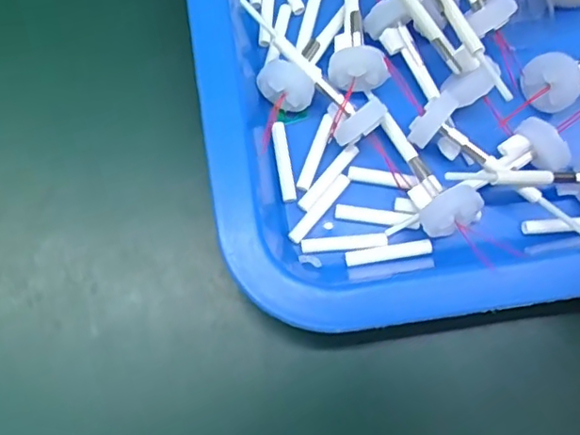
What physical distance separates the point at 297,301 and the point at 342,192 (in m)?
0.05

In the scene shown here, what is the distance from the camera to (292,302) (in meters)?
0.18

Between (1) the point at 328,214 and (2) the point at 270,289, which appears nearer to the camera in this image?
(2) the point at 270,289

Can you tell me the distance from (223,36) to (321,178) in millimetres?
61

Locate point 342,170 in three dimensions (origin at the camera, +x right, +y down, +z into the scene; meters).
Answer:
(0.019, -0.017, 0.221)

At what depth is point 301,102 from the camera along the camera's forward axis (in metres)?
0.22

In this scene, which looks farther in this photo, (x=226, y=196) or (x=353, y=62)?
(x=353, y=62)

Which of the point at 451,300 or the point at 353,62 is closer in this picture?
the point at 451,300

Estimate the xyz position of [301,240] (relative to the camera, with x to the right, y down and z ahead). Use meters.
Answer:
(0.004, 0.008, 0.214)

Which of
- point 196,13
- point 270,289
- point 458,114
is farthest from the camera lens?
point 458,114

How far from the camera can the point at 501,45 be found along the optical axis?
218mm

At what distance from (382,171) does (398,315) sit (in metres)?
0.06

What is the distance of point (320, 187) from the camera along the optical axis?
220 millimetres

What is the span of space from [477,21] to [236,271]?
0.396 ft

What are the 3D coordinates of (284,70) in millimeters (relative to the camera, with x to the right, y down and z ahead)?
(-2, -53, 215)

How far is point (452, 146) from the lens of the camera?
21.6cm

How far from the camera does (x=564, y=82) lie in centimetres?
21.8

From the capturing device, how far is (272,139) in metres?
0.22

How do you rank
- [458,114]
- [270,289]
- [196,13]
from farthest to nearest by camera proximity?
[458,114] → [196,13] → [270,289]

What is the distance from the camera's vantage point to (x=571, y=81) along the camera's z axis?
0.712ft

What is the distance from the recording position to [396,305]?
0.608ft

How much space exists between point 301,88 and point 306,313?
8.1 centimetres

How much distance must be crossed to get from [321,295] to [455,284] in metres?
0.04
